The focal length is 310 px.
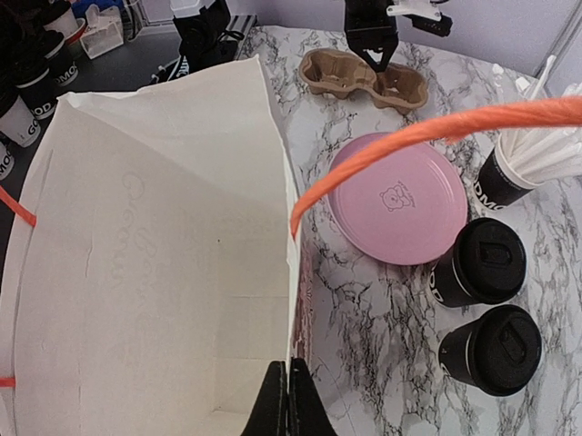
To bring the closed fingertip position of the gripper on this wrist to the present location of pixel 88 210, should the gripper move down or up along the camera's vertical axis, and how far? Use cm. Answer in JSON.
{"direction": "up", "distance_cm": 5.5}

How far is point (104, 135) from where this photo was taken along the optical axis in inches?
6.07

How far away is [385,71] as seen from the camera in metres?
0.45

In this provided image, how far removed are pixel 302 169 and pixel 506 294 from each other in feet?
1.00

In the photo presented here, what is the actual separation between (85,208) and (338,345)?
0.30 meters

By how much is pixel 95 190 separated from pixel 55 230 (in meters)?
0.04

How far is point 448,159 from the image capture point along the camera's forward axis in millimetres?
440

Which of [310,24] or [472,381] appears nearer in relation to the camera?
[472,381]

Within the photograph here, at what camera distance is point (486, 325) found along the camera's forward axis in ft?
0.77

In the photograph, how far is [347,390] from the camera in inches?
12.39

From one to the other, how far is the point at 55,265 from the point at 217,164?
0.12m

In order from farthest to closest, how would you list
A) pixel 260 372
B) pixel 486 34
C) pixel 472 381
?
pixel 486 34
pixel 260 372
pixel 472 381

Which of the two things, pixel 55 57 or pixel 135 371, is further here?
pixel 55 57

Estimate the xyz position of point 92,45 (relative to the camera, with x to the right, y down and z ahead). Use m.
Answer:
(-0.452, -0.402, 0.570)

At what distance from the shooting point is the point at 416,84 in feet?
1.48

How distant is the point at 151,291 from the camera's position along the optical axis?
214 mm

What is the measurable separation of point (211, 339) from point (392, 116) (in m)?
0.42

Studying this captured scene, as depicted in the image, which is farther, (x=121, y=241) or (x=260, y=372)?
(x=260, y=372)

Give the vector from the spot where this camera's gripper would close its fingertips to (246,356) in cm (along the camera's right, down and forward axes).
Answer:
(-4.1, 9.9, 21.8)

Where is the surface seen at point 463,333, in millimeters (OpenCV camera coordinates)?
(178, 117, 262)

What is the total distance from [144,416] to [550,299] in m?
0.52

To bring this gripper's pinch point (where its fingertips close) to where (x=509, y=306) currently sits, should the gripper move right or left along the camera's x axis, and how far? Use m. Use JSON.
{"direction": "right", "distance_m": 0.217}

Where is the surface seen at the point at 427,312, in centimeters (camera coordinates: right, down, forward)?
(17.8, 11.9, 34.8)

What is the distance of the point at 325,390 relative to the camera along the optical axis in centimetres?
31.6

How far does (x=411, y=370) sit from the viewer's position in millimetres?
320

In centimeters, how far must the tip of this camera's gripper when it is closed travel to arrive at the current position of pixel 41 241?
13.3

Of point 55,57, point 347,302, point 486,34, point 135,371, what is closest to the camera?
point 135,371
